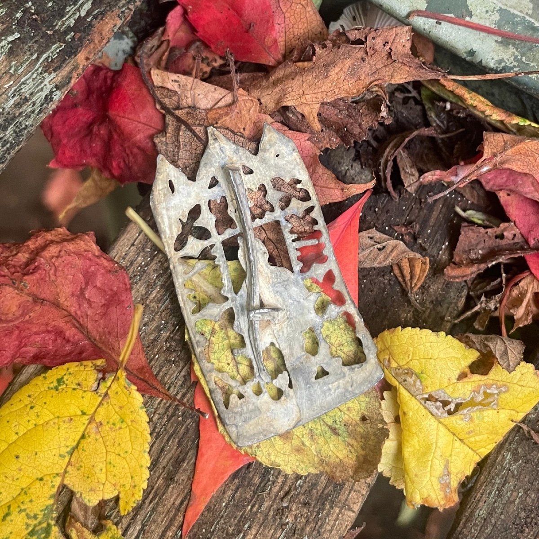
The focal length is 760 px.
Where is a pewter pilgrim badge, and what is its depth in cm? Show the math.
Location: (263, 289)
Edge pixels: (212, 129), (304, 422)
Size in the image = √((304 - 212)² + (422 - 129)²) = 307 px
True size ≈ 5.8 cm
Distance from the camera = focal length × true size / size in the image = 760 × 5.8 / 307 = 14.4 cm
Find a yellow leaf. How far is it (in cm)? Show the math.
Location: (320, 435)
Edge pixels: (194, 283), (372, 472)
Size in the image = √((372 - 194)² + (472 - 283)²) = 260 px
True size ≈ 4.9 cm
Distance from the camera = focal length × true size / size in the image = 760 × 4.9 / 260 = 14.3 cm
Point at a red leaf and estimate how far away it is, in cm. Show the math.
Location: (211, 439)
Edge pixels: (181, 536), (370, 193)
Size in the image = √((370 - 181)² + (536 - 193)²) = 392 px
True size ≈ 7.5 cm
Distance from the camera = focal length × true size / size in the image = 760 × 7.5 / 392 = 14.5 cm
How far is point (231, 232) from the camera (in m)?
0.141
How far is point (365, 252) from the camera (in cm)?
15.3
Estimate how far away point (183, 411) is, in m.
0.146
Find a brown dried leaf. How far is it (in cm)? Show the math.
Location: (342, 70)
Edge pixels: (253, 96), (408, 50)
Size in the image = √((408 - 253)² + (96 - 50)²) = 162 px
True size ≈ 3.0 cm
Distance from the camera = focal length × true size / size in the image = 760 × 3.0 / 162 = 14.1 cm
